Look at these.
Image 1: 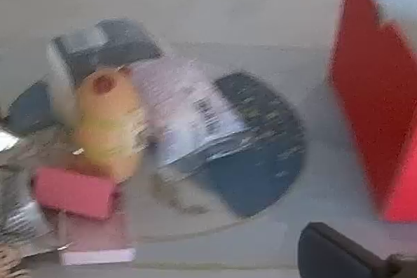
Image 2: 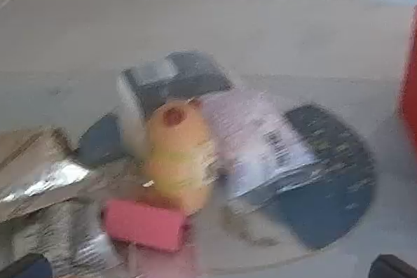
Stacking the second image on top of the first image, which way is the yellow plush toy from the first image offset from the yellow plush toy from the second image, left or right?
left

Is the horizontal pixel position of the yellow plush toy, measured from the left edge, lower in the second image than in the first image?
no

